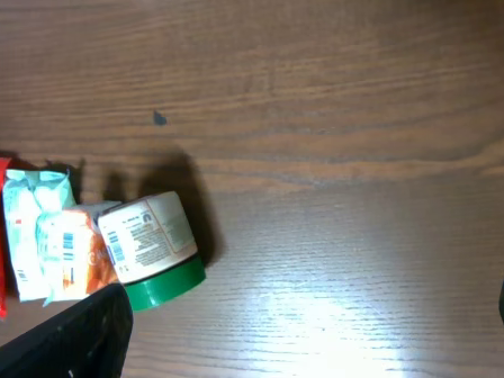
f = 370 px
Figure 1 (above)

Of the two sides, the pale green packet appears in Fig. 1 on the left.
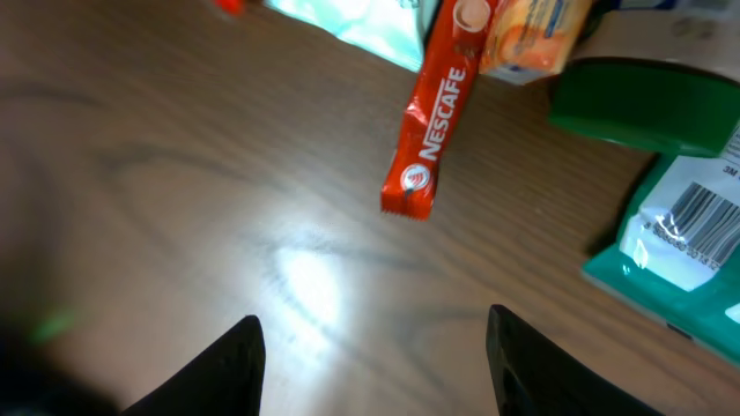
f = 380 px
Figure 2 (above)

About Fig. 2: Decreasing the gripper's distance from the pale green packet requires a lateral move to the right.
